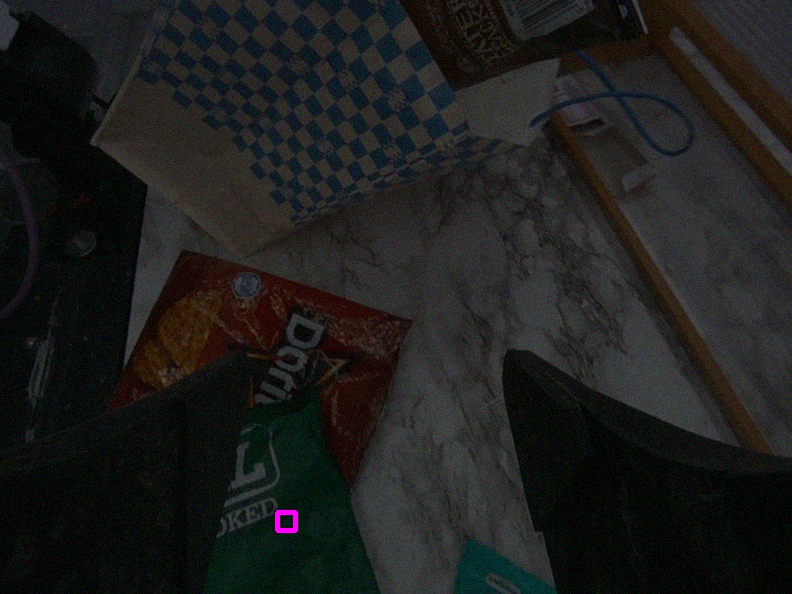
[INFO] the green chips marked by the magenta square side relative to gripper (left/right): left
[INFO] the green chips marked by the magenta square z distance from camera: 32 cm
